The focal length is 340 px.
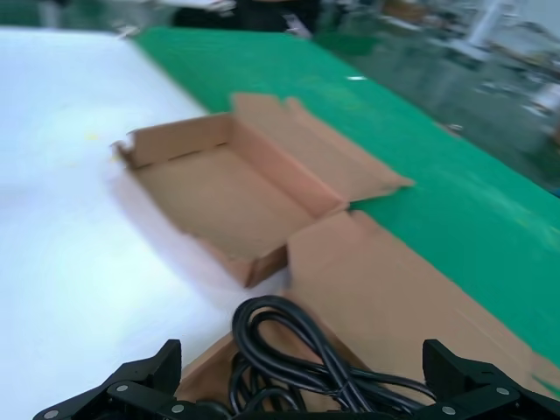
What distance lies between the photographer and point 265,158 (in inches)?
21.26

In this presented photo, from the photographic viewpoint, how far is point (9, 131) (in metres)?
0.453

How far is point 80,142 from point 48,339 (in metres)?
0.298

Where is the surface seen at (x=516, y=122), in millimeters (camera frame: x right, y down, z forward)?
(2767, -1041, 3988)

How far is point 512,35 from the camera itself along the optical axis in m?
4.931

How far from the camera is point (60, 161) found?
1.446 feet

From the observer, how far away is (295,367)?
10.26 inches

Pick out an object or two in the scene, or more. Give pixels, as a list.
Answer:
- cords (289, 336)

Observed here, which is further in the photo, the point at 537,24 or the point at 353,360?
the point at 537,24

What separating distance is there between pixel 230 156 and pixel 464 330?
0.406 meters

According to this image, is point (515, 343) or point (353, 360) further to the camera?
point (515, 343)

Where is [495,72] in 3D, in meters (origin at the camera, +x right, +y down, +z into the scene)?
(3.341, -2.173, 5.287)

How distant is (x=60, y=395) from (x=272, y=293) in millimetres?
211

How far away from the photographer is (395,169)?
0.671 m

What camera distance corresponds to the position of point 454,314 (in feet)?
1.317

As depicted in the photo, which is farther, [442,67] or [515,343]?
[442,67]

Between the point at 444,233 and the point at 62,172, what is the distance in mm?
564

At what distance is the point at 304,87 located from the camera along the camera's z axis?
2.799 feet
